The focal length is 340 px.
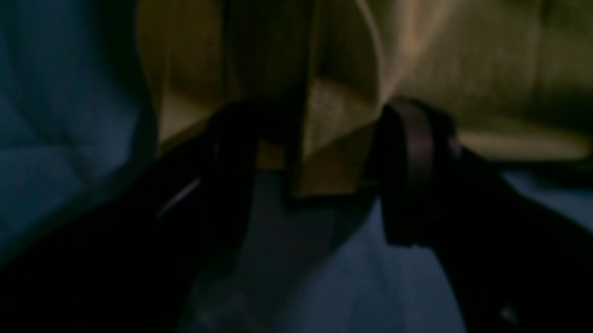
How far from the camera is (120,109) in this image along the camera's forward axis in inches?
5.06

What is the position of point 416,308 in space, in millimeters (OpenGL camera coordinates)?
(45, -53, -123)

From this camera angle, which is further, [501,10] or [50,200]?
[50,200]

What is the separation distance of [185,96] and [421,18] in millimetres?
77

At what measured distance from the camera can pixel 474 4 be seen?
10.0cm

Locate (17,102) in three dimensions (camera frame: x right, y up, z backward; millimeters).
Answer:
(-103, 24, -135)

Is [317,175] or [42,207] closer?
[317,175]

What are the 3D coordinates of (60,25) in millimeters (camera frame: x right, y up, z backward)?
(-85, 51, -128)

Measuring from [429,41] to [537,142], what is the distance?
4.9 cm

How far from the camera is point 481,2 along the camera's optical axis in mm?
100

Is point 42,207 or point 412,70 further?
point 42,207

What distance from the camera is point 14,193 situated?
0.14 m

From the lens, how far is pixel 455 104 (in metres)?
0.10

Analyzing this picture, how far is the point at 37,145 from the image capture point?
0.14m

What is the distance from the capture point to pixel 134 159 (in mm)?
130

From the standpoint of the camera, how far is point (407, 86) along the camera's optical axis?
102 mm

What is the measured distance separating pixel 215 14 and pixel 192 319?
0.360 feet

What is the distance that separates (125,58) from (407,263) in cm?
12.5

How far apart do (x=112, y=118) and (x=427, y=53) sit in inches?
4.43

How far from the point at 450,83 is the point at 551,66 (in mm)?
32

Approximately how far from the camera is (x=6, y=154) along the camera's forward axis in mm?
138
